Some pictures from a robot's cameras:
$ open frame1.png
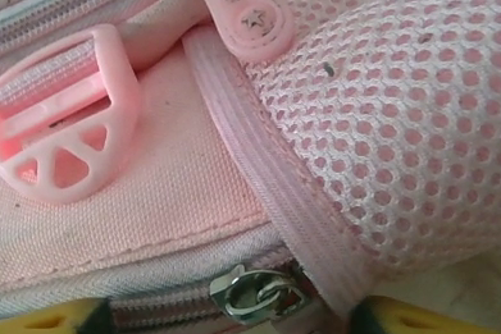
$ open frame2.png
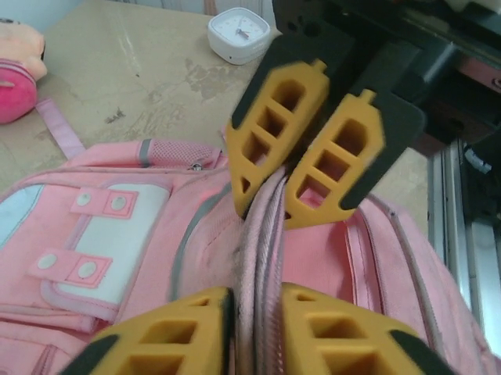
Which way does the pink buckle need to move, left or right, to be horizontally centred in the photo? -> right
